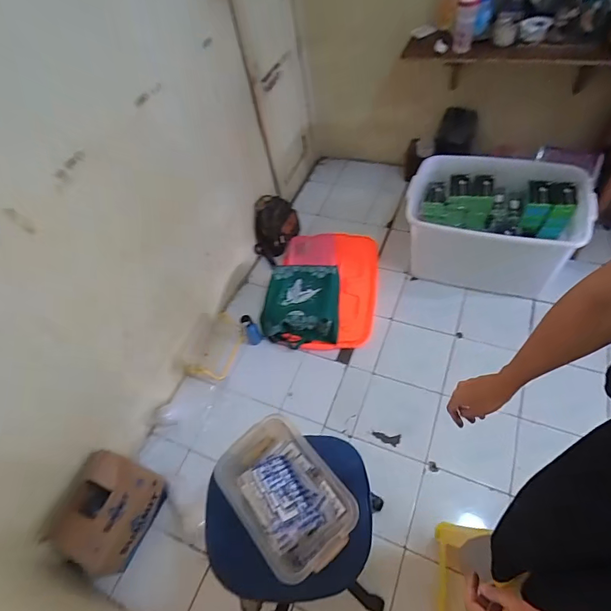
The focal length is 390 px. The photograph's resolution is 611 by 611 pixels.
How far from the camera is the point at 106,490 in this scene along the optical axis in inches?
54.70

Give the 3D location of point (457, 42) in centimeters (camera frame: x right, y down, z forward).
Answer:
(72.9, -125.7, 184.9)

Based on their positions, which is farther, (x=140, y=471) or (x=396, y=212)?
(x=396, y=212)

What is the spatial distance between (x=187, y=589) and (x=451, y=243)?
168.1 centimetres

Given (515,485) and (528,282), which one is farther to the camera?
(528,282)

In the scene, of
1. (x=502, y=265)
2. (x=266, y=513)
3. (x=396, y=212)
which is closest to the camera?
(x=266, y=513)

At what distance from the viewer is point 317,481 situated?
98.6 centimetres

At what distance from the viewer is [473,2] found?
5.883ft

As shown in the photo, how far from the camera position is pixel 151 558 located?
136.0 centimetres

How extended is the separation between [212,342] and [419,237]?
40.72 inches

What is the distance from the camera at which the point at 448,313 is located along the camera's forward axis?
181.4cm

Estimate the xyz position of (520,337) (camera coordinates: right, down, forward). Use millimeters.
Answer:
(958, 144, 1722)

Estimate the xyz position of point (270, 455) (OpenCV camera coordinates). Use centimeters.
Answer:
(-9.2, 39.0, 100.5)

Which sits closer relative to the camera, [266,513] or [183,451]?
[266,513]

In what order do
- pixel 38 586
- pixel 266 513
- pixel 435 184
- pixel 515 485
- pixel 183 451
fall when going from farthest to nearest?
pixel 435 184 → pixel 183 451 → pixel 515 485 → pixel 38 586 → pixel 266 513

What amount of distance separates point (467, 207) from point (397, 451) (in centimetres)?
116.9

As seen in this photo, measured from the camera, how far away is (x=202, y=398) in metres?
1.685

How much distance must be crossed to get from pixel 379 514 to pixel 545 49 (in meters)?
2.057

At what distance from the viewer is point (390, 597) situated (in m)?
1.248

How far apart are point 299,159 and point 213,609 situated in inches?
94.60

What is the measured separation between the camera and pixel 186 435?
160.9cm

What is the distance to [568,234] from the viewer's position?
1730mm

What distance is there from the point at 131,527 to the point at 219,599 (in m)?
0.394
